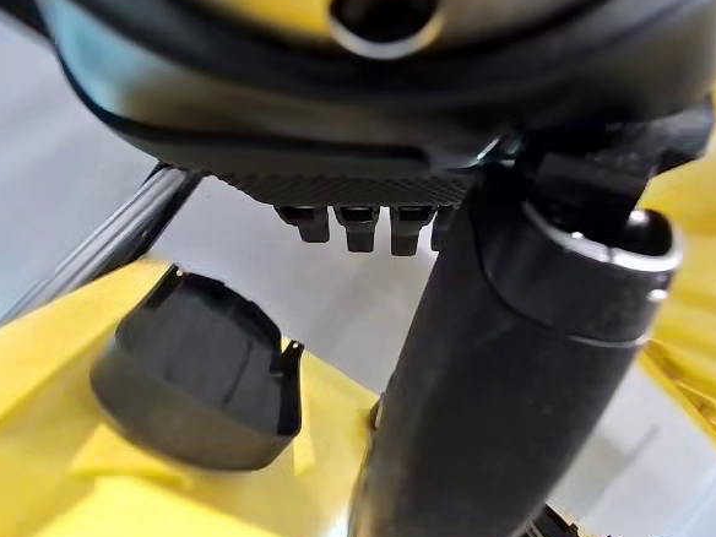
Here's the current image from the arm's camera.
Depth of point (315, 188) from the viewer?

It's roughly 8.4 centimetres from the lens.

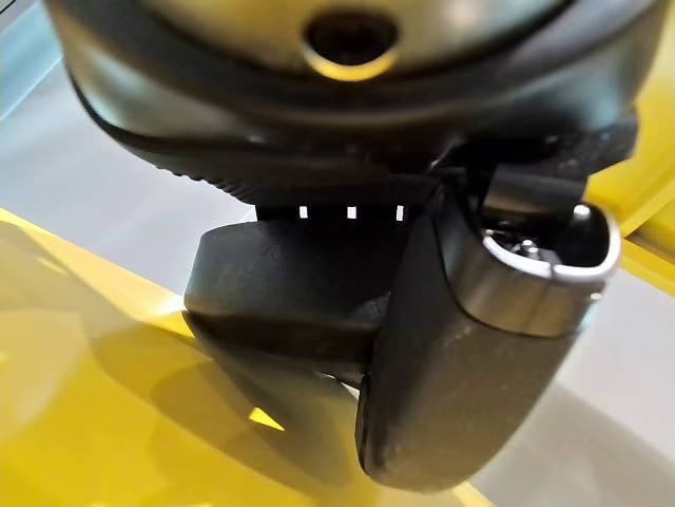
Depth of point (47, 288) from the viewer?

It's roughly 7.4 centimetres from the lens.

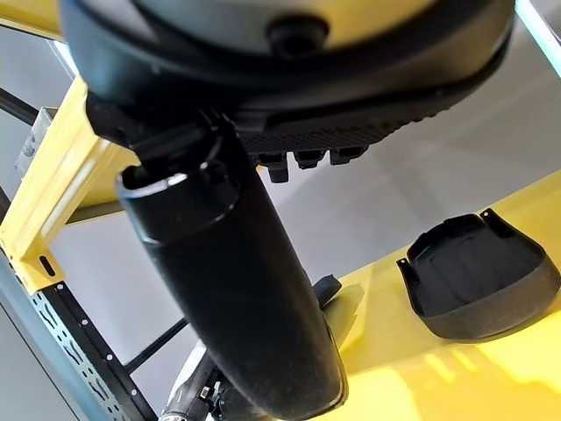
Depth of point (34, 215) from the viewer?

It's roughly 26.1 centimetres from the lens.

